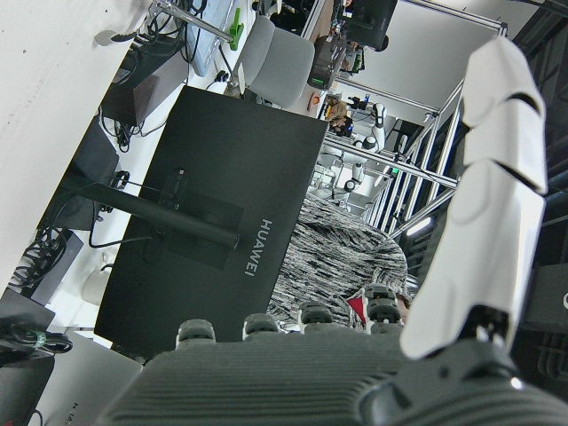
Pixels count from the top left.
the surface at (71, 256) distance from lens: 805 millimetres
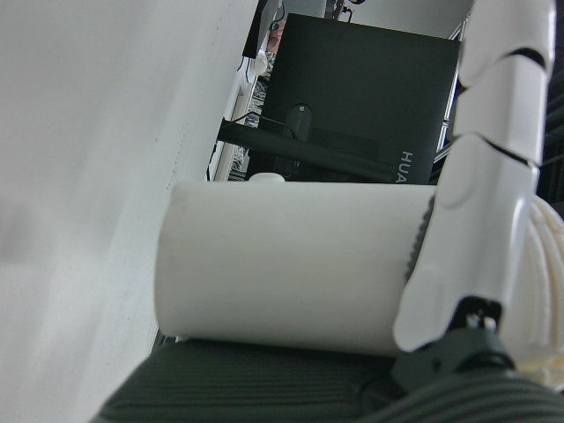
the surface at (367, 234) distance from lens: 154 millimetres
